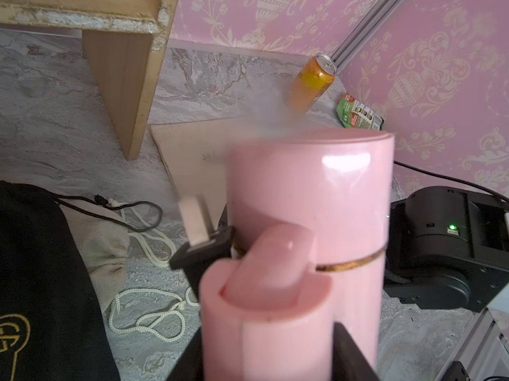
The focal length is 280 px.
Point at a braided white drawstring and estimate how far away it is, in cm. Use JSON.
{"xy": [134, 234], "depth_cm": 34.7}
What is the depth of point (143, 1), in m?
0.224
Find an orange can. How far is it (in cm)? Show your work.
Position in the image: (315, 78)
Opposite edges: (298, 74), (322, 93)
Apparent span = √((322 − 298)² + (93 − 74)²) = 31 px
Actual span ≈ 6.2 cm
Depth = focal length × actual span ÷ apparent span = 280 × 6.2 ÷ 31 = 56.0 cm
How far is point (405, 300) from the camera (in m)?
0.227
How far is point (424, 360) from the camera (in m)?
0.502
